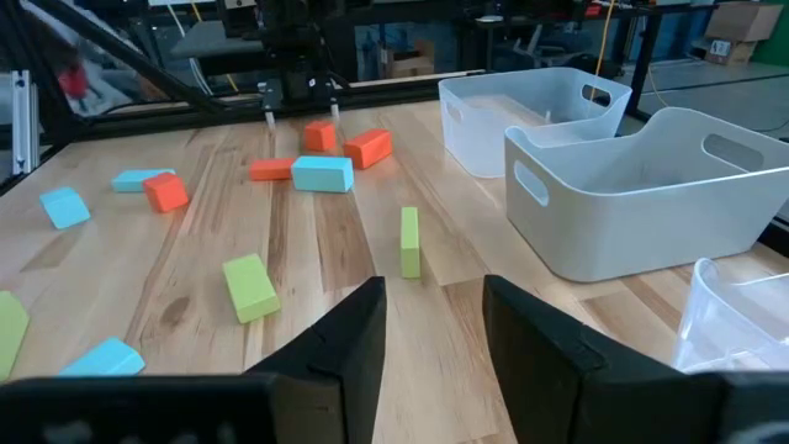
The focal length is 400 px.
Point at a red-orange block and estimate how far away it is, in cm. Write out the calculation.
Pixel: (163, 186)
Endpoints: (159, 176), (172, 209)
Apparent size = sqrt((172 - 159)^2 + (209 - 176)^2) = 35 px
Real size ≈ 3.8 cm
Depth = focal length * real size / apparent size = 400 * 3.8 / 35 = 43.4 cm
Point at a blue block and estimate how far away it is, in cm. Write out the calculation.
Pixel: (322, 173)
Endpoints: (292, 174), (353, 174)
Apparent size = 353 - 292 = 61 px
Real size ≈ 6.7 cm
Depth = focal length * real size / apparent size = 400 * 6.7 / 61 = 43.9 cm
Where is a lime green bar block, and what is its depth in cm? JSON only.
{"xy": [253, 295], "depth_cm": 28.9}
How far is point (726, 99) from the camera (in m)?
3.334
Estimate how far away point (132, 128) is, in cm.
64.3
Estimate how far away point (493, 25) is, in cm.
228.5
